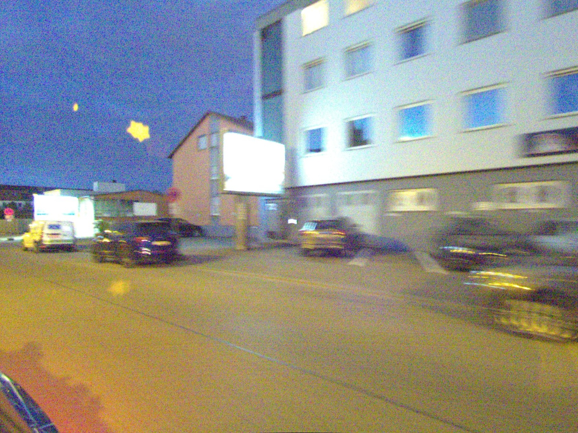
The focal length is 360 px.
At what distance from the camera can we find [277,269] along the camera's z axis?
11.1 meters

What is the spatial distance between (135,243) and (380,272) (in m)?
8.12

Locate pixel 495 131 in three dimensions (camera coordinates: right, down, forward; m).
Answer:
(7.46, -2.99, 12.70)

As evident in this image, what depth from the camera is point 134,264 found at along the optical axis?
41.9 ft

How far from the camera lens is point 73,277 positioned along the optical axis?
398 inches

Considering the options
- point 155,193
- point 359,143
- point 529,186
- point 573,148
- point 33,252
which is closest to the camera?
point 573,148

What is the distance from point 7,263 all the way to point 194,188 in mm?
20129

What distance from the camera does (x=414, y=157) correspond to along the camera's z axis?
14777 millimetres

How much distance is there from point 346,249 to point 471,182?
5.48 meters

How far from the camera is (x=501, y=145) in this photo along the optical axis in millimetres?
12584

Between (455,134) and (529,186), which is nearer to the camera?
(529,186)

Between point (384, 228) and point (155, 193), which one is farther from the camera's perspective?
point (155, 193)

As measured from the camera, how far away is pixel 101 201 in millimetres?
46500

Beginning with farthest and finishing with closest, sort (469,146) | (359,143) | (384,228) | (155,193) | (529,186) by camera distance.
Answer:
1. (155,193)
2. (359,143)
3. (384,228)
4. (469,146)
5. (529,186)

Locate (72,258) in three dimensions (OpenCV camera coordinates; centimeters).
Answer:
(-953, 180, 1629)

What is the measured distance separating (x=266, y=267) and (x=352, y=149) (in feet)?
26.4

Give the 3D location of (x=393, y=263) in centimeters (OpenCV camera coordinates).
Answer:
(319, 140, 1081)

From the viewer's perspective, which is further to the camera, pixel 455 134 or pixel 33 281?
pixel 455 134

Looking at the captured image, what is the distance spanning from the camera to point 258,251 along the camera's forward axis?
15750 millimetres

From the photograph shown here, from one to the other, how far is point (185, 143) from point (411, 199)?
25302mm

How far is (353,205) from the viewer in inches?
674

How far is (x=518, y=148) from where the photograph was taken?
40.1ft

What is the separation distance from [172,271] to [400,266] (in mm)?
6864
